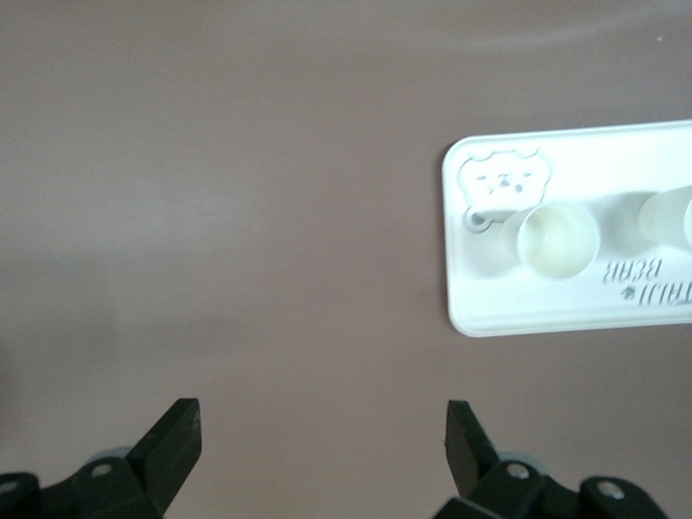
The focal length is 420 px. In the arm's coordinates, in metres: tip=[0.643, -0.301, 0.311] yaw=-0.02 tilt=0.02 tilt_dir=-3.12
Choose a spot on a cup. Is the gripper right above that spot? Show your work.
Cup: at (554, 237)
Going straight down, the gripper lands at: (345, 293)
Offset right in the image ≈ 0.234 m
Offset up in the image ≈ 0.061 m
Image right, in the arm's axes = (cos(yaw), sin(yaw)) = (cos(-0.02), sin(-0.02)) = (1.000, -0.020)
Image up, in the arm's axes = (-sin(yaw), cos(yaw)) = (0.020, 1.000)
Move = offset right × image right + offset up × image up = 0.234 × (1.000, -0.020) + 0.061 × (0.020, 1.000) = (0.235, 0.056) m
New position = tip + move = (0.643, -0.301) + (0.235, 0.056) = (0.878, -0.245) m
Length of the move = √(0.235² + 0.056²) = 0.242 m
Lined up (within 0.02 m)? 0.242 ≥ 0.02, so no
